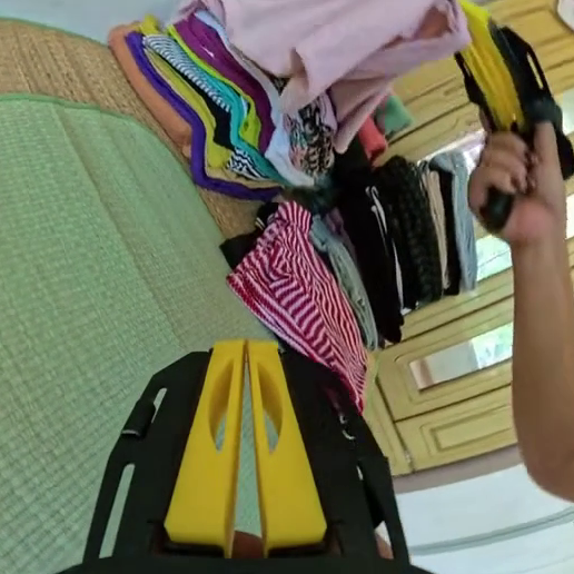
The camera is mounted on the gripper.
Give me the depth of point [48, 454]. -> 17.8 centimeters.
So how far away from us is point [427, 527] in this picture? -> 161.2 centimeters.
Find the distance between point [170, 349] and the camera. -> 35.6 centimeters.
